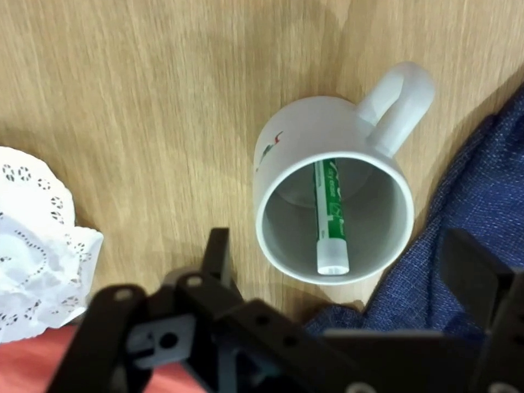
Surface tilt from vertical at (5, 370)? about 71 deg
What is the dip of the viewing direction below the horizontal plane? about 63 deg
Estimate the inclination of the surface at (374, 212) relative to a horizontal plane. about 86 deg
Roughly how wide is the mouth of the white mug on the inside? about 7.9 centimetres
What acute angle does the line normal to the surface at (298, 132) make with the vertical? about 88 deg
